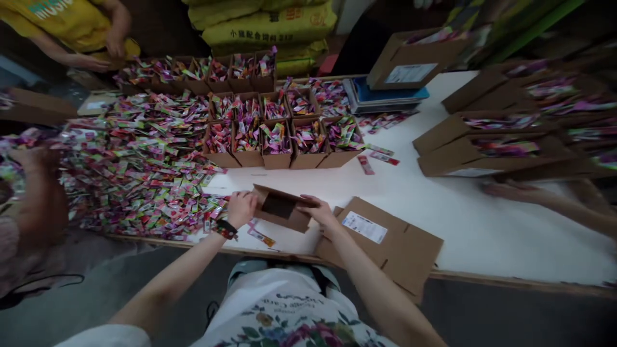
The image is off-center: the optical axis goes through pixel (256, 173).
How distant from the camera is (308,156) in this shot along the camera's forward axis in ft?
1.80

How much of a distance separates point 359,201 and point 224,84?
0.92 m

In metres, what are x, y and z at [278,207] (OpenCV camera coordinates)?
(0.083, 0.175, 0.579)

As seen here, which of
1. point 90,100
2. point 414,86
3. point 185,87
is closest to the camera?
point 414,86

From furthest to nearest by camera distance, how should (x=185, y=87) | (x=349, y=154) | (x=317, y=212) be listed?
(x=185, y=87)
(x=349, y=154)
(x=317, y=212)

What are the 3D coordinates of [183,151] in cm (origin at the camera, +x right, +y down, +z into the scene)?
(-37.2, -14.5, 76.0)

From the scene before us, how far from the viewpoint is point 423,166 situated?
0.62 m

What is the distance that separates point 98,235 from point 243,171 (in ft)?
2.34

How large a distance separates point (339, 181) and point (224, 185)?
50.9cm

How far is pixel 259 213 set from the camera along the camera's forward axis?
43.8 cm

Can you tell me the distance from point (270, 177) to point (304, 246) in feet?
1.21

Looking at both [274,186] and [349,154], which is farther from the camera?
[274,186]

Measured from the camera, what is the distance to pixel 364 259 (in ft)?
0.94

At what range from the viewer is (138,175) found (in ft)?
2.16

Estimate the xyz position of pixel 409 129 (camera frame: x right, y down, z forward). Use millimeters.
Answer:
(711, -272, 703)

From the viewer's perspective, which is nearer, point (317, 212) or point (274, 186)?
point (317, 212)

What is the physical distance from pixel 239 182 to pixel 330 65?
1141 millimetres

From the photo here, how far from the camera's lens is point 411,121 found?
71.4 cm

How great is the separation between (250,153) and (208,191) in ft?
1.03

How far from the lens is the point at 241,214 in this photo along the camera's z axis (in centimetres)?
37.3

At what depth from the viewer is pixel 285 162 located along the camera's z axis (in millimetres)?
606

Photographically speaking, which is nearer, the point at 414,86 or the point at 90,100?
the point at 414,86

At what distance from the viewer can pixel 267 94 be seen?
653 mm
